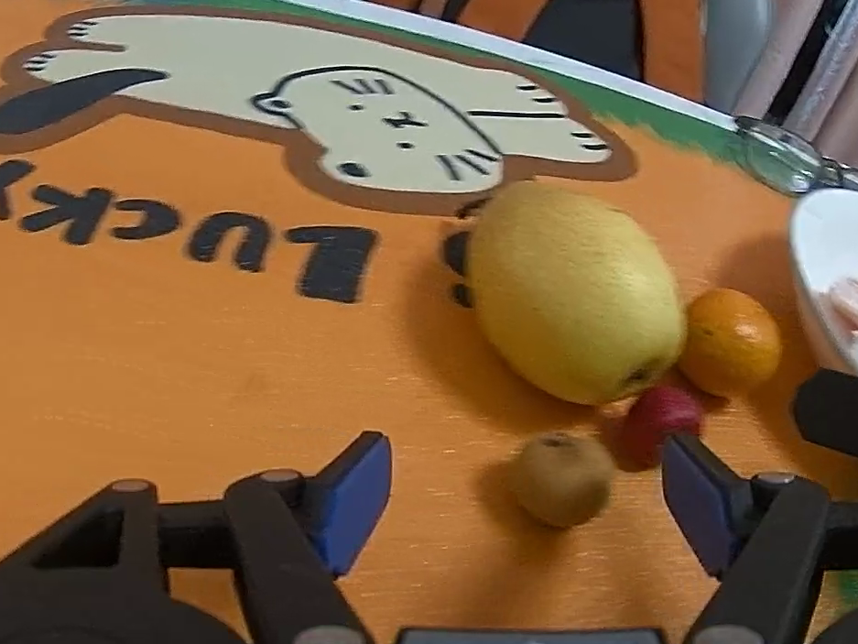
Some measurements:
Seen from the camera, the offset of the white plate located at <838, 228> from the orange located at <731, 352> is 3.4 in right, 2.0 in up and 3.7 in forward.
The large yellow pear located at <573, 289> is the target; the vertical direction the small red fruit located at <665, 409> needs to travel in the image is up.
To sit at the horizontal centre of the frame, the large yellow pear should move left.
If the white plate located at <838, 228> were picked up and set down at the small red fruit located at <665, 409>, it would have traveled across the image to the left.
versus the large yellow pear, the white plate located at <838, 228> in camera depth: farther
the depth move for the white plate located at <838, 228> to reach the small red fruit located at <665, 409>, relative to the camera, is closer
